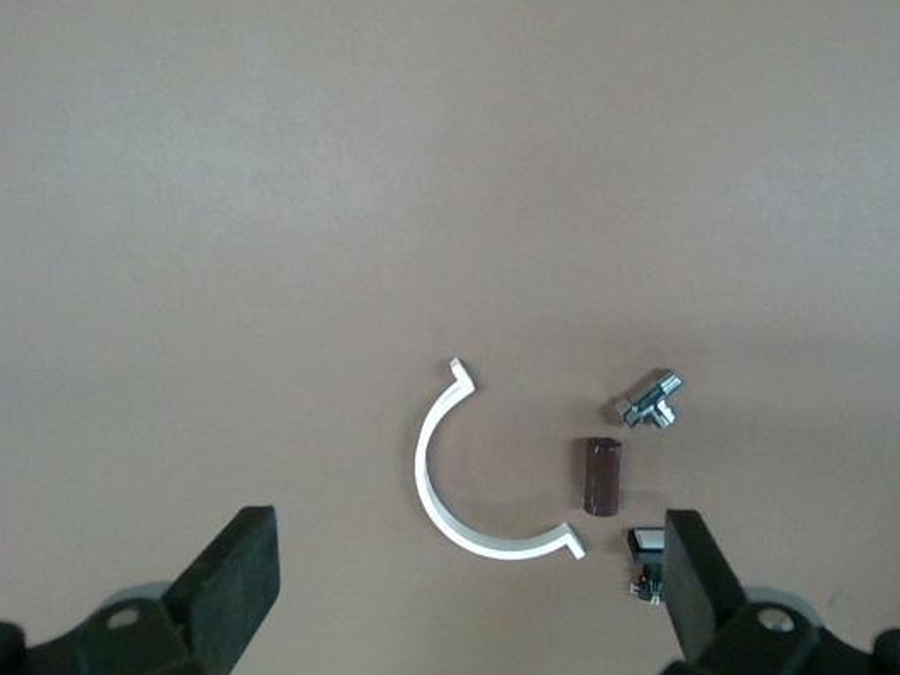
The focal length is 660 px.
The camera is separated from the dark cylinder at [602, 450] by 22 inches.
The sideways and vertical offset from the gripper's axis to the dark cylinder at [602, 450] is 3 inches right and 4 inches down.
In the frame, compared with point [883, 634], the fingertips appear higher.
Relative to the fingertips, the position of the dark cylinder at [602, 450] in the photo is higher.
